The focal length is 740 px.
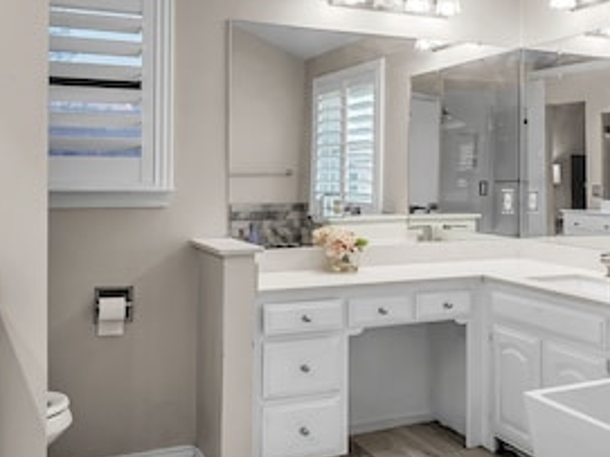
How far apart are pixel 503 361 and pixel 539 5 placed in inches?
77.3

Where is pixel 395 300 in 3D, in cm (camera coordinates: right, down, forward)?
(41, 32, 333)

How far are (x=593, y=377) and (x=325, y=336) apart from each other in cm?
111

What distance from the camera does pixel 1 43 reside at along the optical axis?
2.11 metres

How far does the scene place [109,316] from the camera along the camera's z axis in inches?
129

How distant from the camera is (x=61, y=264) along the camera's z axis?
3297 mm

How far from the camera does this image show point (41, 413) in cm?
227

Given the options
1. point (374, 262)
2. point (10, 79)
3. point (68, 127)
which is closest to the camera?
point (10, 79)

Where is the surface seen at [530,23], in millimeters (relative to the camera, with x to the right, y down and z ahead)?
(1268, -1154, 4020)

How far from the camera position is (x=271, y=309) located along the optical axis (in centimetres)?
313

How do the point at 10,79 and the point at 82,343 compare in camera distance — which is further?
the point at 82,343

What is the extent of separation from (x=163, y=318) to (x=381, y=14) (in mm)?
1898

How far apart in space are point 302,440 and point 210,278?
807 mm

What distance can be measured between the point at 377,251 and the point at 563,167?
3.46ft

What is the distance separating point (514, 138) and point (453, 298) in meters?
1.07

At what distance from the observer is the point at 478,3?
13.1ft

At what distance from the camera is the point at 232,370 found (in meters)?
3.08

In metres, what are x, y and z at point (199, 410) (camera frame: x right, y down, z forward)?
(-0.49, 0.84, 3.51)

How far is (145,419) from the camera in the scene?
3466 mm

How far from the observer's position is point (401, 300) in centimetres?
335

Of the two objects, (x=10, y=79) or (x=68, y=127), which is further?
(x=68, y=127)

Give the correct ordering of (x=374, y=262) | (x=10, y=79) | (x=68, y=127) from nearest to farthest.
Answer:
(x=10, y=79)
(x=68, y=127)
(x=374, y=262)

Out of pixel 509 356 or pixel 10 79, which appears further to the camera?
pixel 509 356
